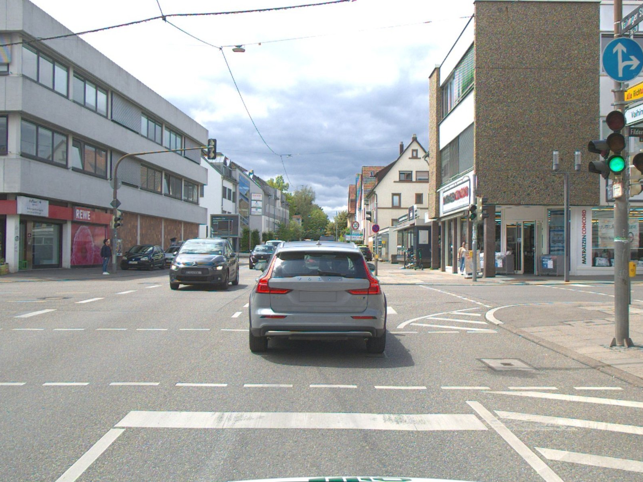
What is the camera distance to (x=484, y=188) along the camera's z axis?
26.3 metres

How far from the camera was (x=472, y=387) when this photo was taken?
6867 millimetres

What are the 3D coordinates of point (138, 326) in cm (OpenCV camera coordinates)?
(-327, 145, 1160)

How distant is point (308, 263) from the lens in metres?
8.59

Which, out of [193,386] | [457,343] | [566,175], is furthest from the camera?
[566,175]

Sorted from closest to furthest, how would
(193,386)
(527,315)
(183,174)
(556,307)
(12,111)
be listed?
(193,386), (527,315), (556,307), (12,111), (183,174)

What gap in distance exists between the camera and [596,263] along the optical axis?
88.8 feet

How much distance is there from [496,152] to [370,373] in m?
20.5

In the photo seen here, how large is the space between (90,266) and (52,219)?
228 inches

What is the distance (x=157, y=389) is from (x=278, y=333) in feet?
5.57

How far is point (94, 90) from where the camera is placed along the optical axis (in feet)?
129

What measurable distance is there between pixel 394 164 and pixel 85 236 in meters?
44.6

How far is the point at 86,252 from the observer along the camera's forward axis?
3817cm

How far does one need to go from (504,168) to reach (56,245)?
24290mm

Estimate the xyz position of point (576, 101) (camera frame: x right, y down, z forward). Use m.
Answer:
(10.26, -5.38, 26.05)

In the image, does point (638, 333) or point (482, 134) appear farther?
point (482, 134)

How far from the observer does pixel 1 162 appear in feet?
99.1

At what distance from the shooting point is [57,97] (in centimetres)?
3343

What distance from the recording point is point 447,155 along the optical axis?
34377mm

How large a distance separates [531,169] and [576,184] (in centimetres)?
181

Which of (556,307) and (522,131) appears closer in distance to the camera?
(556,307)

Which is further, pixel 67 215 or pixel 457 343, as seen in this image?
pixel 67 215

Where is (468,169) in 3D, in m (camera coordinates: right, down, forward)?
(6.65, -3.08, 29.20)
